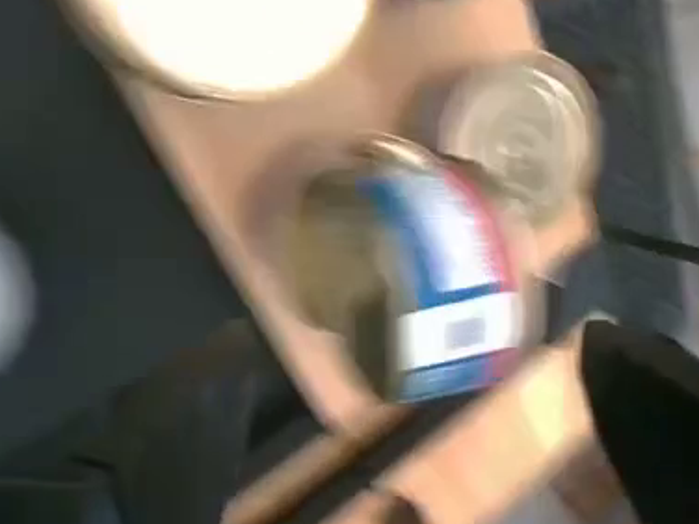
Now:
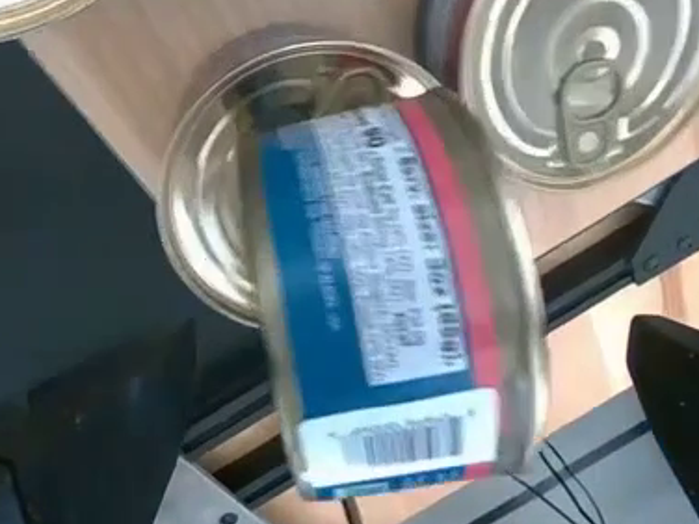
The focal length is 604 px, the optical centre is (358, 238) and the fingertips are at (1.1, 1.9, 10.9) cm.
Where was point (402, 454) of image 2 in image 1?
[463, 339]
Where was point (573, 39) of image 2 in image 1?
[509, 148]
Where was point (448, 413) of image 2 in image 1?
[488, 309]
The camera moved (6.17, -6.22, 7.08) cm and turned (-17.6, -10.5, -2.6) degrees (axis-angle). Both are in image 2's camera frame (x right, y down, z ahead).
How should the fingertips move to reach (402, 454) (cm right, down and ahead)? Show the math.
In image 1: (463, 339)
Lens distortion: small
Without the rotation = (463, 339) rotated by (17.6, 10.5, 2.6) degrees = (581, 159)
Shift in y = 159 - 454 = -295 px
Pixels from centre = 159 - 238 = -79 px
Depth = (focal length * move down - pixels from centre * move ahead) / shift = (604 * (-6.22) - (-79) * 7.08) / (-295) = (-3756.88 - (-559.32)) / (-295) = -3197.56 / (-295) = 10.8 cm
Right of the camera = (x - centre x) * depth / focal length = (402 - 358) * 10.8 / 604 = 0.8 cm
Down from the camera = (y - centre y) * depth / focal length = (454 - 238) * 10.8 / 604 = 3.9 cm
From the fingertips = (right, down, depth) - fingertips = (0.8, 3.9, 10.8) - (1.1, 1.9, 10.9) = (-0.3, 2.0, -0.1) cm
Would closing now pinch that exact spot? no
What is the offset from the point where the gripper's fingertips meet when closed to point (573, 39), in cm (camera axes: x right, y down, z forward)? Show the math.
In image 1: (509, 148)
Lens distortion: small
Without the rotation = (509, 148) rotated by (17.6, 10.5, 2.6) degrees = (667, -61)
Shift in y = -61 - 39 = -100 px
Pixels from centre = -61 - 238 = -299 px
Depth = (focal length * move down - pixels from centre * move ahead) / shift = (604 * (-6.22) - (-299) * 7.08) / (-100) = (-3756.88 - (-2116.92)) / (-100) = -1639.96 / (-100) = 16.4 cm
Right of the camera = (x - centre x) * depth / focal length = (573 - 358) * 16.4 / 604 = 5.8 cm
Down from the camera = (y - centre y) * depth / focal length = (39 - 238) * 16.4 / 604 = -5.4 cm
From the fingertips = (right, down, depth) - fingertips = (5.8, -5.4, 16.4) - (1.1, 1.9, 10.9) = (4.7, -7.3, 5.5) cm
Would closing now pinch that exact spot? no
